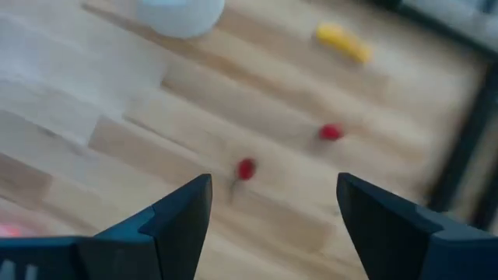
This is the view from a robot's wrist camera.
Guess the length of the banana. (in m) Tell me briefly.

Somewhere around 0.072 m.

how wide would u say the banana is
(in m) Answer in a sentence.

That'd be about 0.023 m.

